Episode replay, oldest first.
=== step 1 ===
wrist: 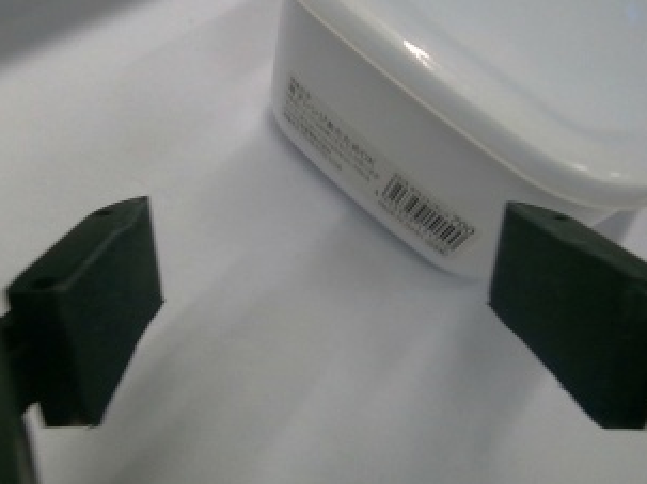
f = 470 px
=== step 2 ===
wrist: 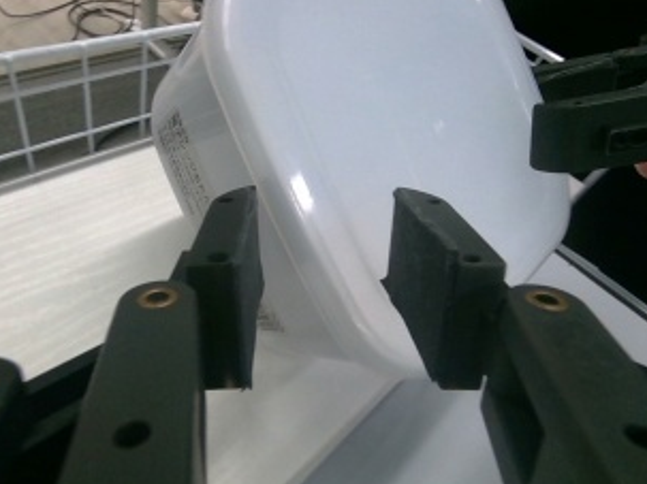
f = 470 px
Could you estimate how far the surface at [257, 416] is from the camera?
33 centimeters
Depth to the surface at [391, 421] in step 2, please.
37 centimeters
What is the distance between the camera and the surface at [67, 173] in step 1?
14 centimeters
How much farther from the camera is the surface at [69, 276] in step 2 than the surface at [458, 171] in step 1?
24 centimeters
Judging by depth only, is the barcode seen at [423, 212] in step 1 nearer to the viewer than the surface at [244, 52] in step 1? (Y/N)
Y
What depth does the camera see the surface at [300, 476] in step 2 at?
32 centimeters
